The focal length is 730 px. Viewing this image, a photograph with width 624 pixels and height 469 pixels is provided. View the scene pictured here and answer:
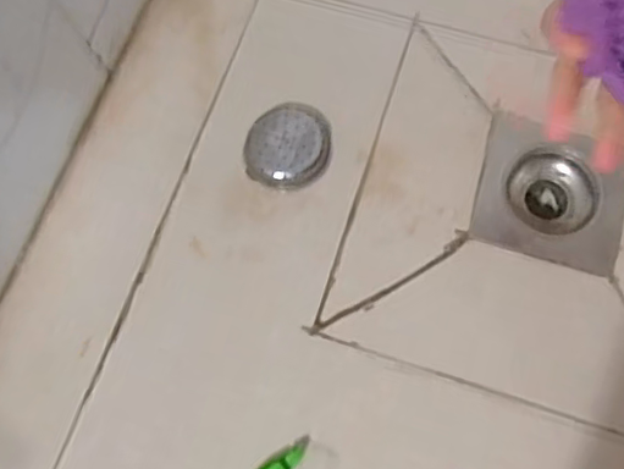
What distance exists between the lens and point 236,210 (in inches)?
24.79

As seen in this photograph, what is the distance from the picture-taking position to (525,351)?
581 millimetres

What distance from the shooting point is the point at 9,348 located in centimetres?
60.4

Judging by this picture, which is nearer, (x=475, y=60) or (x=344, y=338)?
(x=344, y=338)

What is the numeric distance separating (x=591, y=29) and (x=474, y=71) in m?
0.312

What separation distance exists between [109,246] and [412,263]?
0.249 meters

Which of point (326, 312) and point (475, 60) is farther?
point (475, 60)

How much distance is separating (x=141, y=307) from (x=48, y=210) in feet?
0.389

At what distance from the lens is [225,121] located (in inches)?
25.92

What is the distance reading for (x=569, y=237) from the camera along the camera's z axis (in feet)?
1.996

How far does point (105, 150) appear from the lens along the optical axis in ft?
2.120

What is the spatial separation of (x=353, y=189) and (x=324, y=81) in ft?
0.369

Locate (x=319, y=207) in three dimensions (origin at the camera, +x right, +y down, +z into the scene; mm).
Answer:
(7, -24, 623)

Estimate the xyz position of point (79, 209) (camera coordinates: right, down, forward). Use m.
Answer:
(-0.192, -0.023, 0.627)

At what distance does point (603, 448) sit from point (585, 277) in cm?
13.0

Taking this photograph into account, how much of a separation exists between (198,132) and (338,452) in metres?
0.294

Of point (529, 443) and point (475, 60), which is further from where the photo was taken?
point (475, 60)

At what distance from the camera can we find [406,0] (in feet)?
2.237

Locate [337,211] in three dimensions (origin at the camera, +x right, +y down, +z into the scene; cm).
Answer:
(2.2, -2.0, 62.3)

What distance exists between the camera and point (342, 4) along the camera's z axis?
2.256 ft

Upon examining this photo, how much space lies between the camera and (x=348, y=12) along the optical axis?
685 mm
